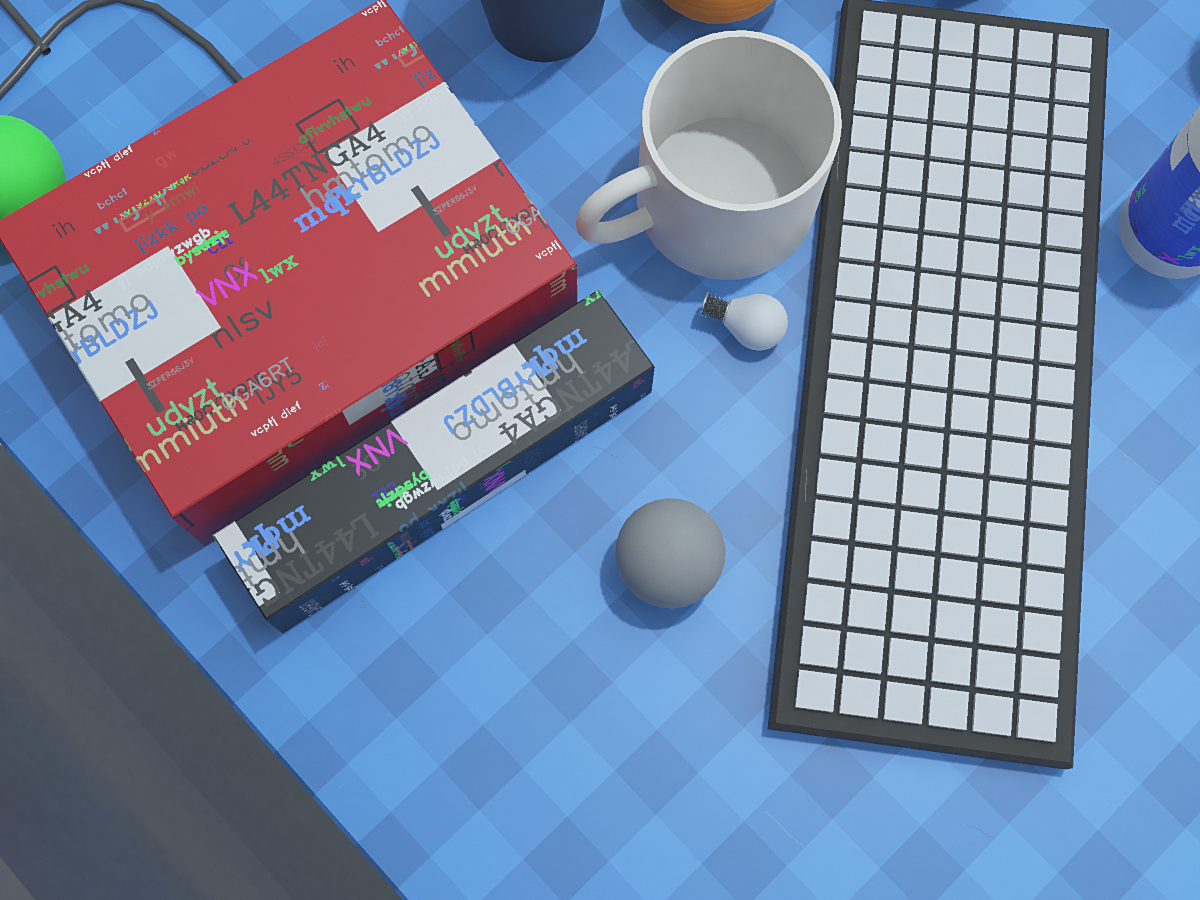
1. Calculate the distance from the ball seen at [670, 553] to the keyboard seen at [947, 390]. Reply in plain English.
The ball seen at [670, 553] and the keyboard seen at [947, 390] sit about 15.7 centimetres from each other.
2. How far is the box seen at [289, 267] from the spot at pixel [930, 358]? Reply in plain English.
A string stretched from the box seen at [289, 267] to the spot at pixel [930, 358] would measure 28.9 centimetres.
3. From the viewpoint of this shot, is the box seen at [289, 267] under 40 centimetres away? Yes or no?
no
4. Between the ball seen at [670, 553] and the mug seen at [727, 150], which is at greater depth? Reply in plain English.
Of the pair the ball seen at [670, 553] and the mug seen at [727, 150], the one farther out is the mug.
5. Report the point-to-point distance between the spot at pixel [639, 454] and the mug seen at [727, 150]. Reply in plain English.
The distance separating the spot at pixel [639, 454] and the mug seen at [727, 150] is roughly 15.7 centimetres.
6. What's the range from the camera to the keyboard seen at [947, 390]? Reply in plain English.
From the viewpoint of this photo, the keyboard seen at [947, 390] is 69.5 centimetres away.
7. What's the camera's distance to the spot at pixel [709, 94]? Reply in plain English.
The depth of the spot at pixel [709, 94] is 71.8 centimetres.
8. distance from the spot at pixel [709, 94] to the spot at pixel [318, 177]? Reply in plain English.
The actual distance between the spot at pixel [709, 94] and the spot at pixel [318, 177] is close to 18.7 centimetres.
